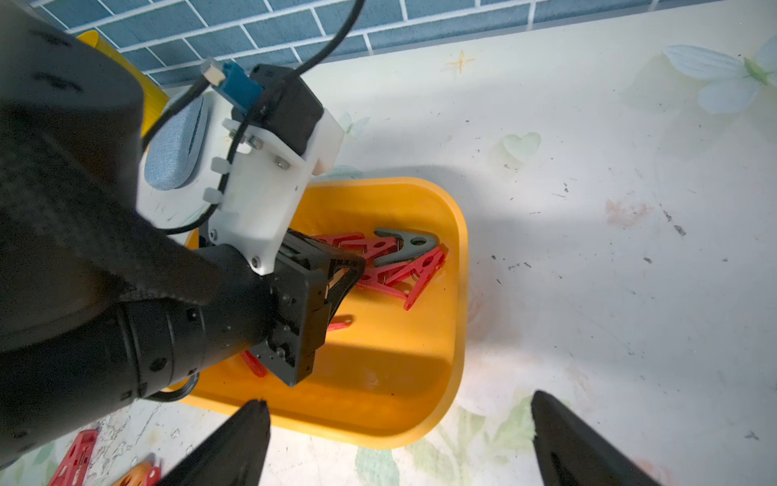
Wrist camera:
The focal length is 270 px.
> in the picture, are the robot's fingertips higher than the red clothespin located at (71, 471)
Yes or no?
Yes.
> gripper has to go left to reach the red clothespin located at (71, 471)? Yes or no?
yes
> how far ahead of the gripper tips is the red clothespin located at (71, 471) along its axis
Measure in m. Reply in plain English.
About 0.083 m, forward only.
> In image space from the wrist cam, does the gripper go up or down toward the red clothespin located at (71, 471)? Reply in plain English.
Down, in the image.
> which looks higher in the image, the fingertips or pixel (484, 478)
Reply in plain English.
In the image, the fingertips appear higher than pixel (484, 478).
